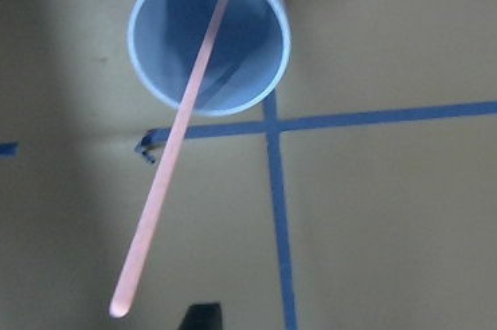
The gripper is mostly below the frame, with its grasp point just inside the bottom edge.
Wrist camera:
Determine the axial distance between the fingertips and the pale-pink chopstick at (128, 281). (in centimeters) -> Roughly 7 cm ahead of the tips.
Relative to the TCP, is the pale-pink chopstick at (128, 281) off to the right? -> No.
